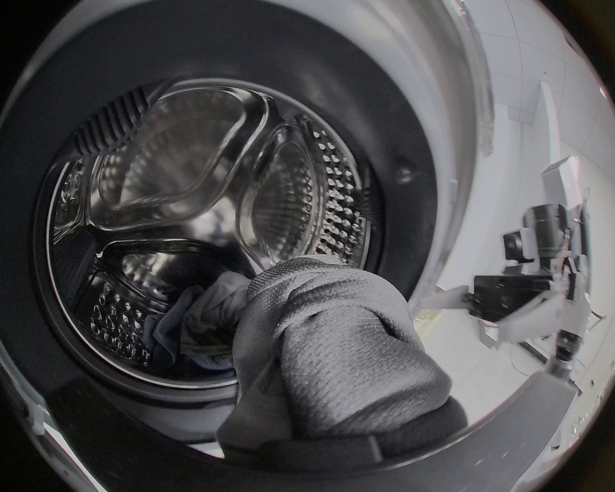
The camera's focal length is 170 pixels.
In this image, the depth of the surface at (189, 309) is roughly 193 mm.
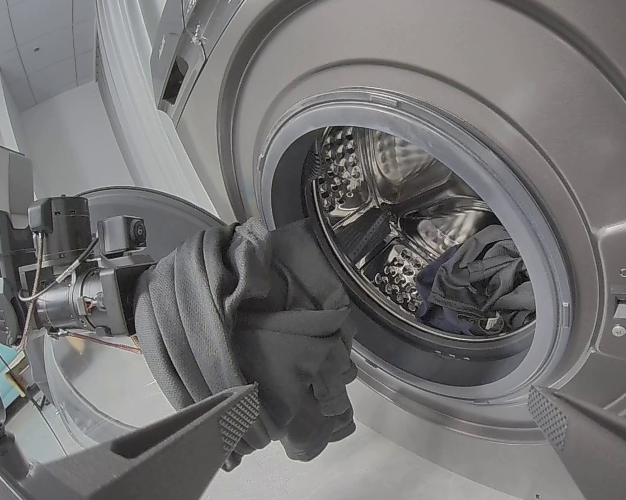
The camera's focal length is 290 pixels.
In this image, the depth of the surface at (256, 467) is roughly 681 mm.
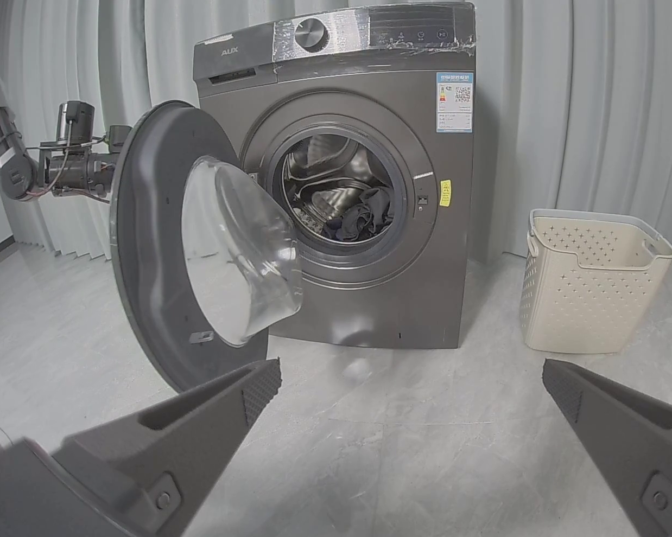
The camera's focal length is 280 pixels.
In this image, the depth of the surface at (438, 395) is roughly 665 mm.
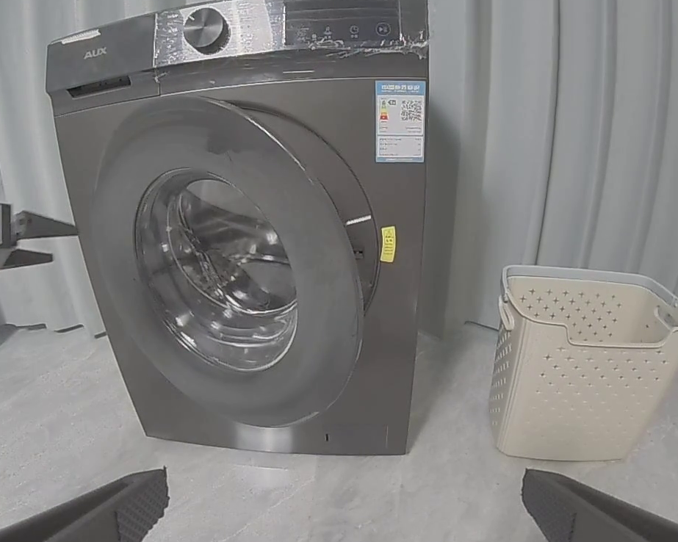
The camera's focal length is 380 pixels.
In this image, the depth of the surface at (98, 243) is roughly 557 mm.
